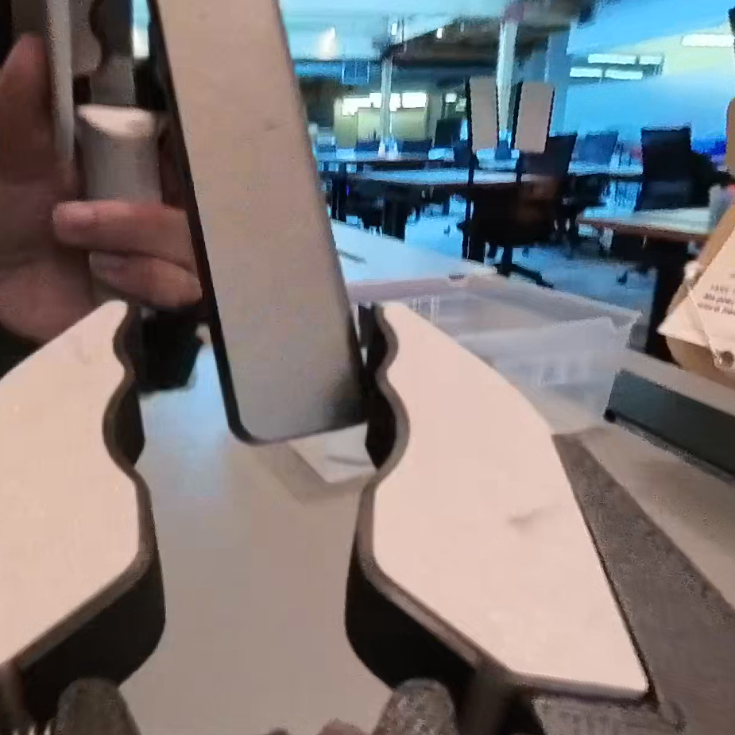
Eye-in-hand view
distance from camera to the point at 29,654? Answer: 0.059 m.
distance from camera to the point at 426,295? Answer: 0.704 m.
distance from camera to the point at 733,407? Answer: 0.661 m.
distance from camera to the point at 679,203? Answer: 4.505 m.
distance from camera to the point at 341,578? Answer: 0.369 m.
